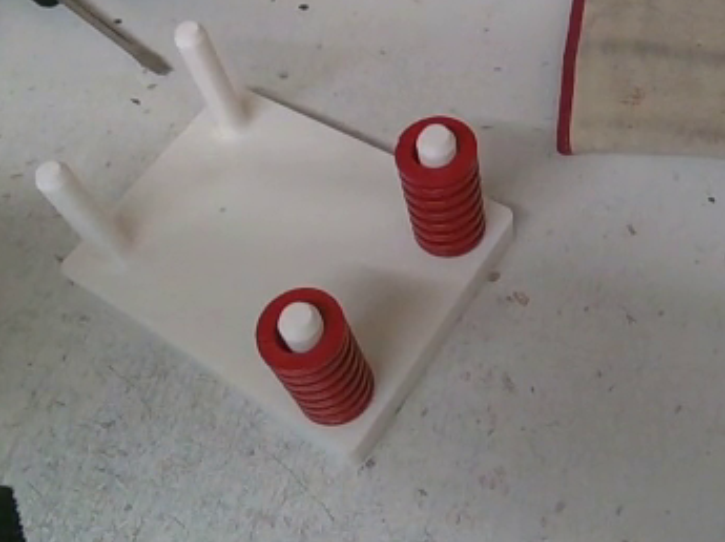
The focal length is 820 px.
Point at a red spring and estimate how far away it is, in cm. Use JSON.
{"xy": [330, 381], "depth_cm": 26.9}
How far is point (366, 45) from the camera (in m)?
0.41
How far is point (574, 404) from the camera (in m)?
0.30
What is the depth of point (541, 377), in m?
0.31
